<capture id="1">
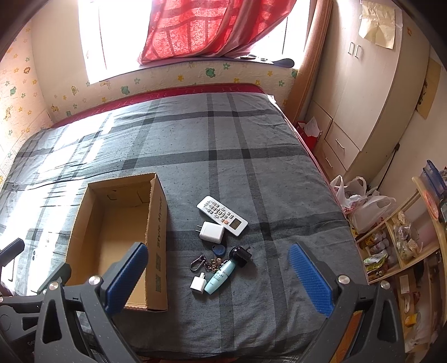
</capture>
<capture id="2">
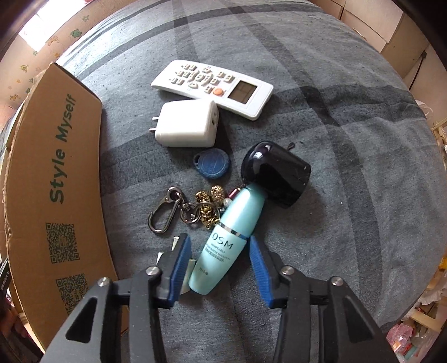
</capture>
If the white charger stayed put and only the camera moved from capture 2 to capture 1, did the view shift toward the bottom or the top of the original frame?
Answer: the top
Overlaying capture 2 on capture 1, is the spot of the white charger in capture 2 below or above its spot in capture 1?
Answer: above
